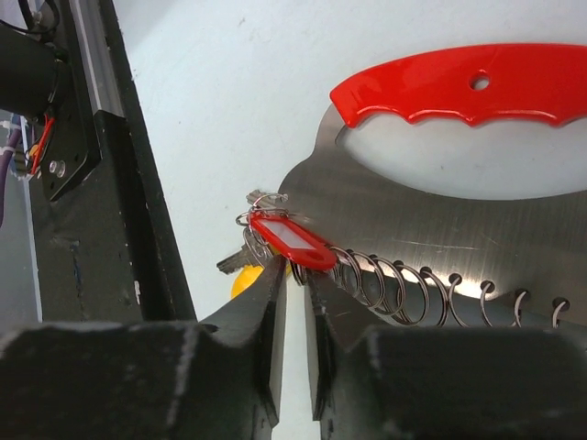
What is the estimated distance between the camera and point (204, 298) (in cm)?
19.6

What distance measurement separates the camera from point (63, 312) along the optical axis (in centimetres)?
26.9

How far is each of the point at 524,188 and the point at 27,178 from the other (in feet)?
1.31

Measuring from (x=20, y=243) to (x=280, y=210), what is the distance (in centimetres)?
29.9

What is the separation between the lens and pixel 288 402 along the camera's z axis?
162 mm

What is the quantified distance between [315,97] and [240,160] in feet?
0.17

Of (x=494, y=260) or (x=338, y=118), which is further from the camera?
(x=338, y=118)

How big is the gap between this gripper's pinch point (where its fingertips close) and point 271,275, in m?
0.03

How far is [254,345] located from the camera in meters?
0.06

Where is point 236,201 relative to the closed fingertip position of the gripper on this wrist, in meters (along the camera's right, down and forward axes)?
(-0.031, -0.028, 0.042)

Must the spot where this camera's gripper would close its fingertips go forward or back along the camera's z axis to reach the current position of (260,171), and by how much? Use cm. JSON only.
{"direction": "forward", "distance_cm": 3.5}

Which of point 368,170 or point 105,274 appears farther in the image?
point 105,274

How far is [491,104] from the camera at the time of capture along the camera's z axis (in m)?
0.12

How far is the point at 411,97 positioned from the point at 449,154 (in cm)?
2.6

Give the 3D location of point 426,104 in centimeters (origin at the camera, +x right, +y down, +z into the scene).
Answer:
(4.8, -4.4, 13.4)

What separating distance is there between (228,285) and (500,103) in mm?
144

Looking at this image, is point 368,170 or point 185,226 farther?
point 185,226

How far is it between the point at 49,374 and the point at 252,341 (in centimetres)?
3.6

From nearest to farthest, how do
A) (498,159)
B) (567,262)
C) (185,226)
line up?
(567,262)
(498,159)
(185,226)

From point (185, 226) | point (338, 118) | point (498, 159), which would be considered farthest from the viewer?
point (185, 226)

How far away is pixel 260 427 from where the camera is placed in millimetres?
80

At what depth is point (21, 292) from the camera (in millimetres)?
317

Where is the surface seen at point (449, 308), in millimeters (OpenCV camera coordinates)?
(52, 30, 122)

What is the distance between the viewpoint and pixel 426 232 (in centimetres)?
13.0

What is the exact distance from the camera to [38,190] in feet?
1.04

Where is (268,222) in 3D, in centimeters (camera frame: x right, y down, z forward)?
(-1.2, 0.0, 14.6)

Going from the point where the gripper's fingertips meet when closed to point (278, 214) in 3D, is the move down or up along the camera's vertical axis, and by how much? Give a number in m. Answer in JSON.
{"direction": "up", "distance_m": 0.020}
